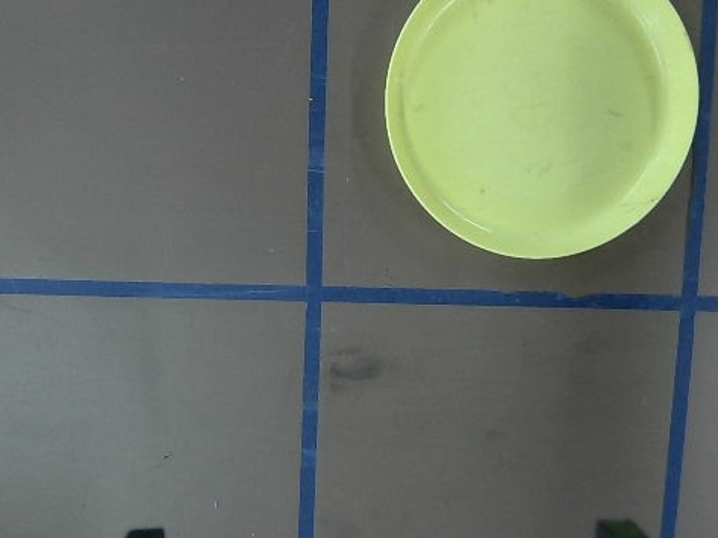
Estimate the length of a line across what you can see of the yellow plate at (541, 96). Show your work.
Real size ≈ 18.4 cm
Edges: (385, 99), (699, 99)
Size in the image = 699 - 385 = 314 px
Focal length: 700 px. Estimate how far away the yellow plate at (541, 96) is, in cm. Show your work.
Distance from the camera = focal length · real size / size in the image = 700 · 18.4 / 314 = 41.0 cm
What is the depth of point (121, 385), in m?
0.448
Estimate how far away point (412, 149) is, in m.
0.424
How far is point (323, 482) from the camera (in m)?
0.455
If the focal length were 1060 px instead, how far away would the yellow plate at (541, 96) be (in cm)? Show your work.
Distance from the camera = focal length · real size / size in the image = 1060 · 18.4 / 314 = 62.1 cm
